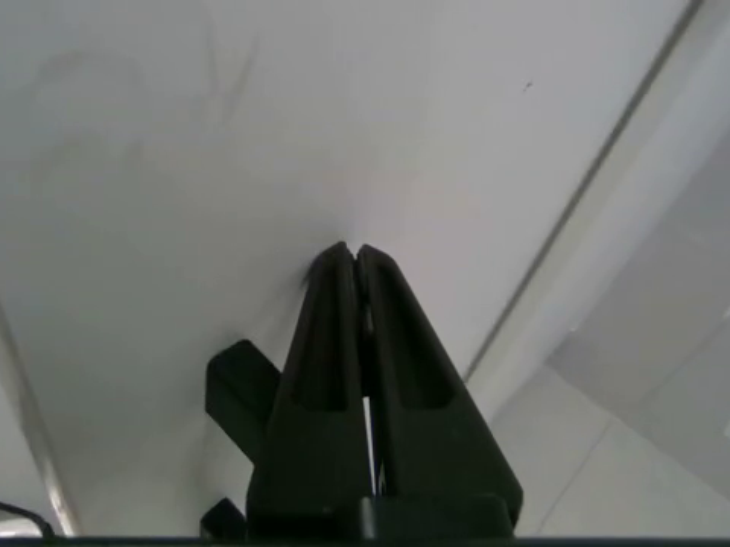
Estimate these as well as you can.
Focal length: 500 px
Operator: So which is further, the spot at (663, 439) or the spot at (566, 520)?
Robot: The spot at (663, 439).
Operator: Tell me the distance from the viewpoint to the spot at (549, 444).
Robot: 87.8cm.
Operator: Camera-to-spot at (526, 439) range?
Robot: 87.9cm.
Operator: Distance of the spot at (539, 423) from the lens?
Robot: 90.6cm.
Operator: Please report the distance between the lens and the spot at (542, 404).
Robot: 93.3cm.
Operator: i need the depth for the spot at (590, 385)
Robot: 95.4cm.
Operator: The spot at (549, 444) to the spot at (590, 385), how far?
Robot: 15.4cm.
